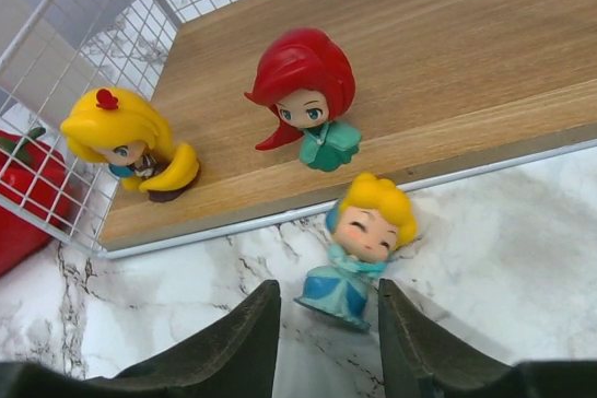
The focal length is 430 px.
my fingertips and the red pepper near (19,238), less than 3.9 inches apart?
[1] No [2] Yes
[1]
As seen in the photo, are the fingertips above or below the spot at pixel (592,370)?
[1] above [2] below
[1]
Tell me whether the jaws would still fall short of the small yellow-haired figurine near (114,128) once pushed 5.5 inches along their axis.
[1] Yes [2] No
[2]
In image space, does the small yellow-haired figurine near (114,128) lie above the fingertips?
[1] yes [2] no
[1]
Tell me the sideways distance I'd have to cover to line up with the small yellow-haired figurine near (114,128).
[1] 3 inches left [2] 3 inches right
[1]
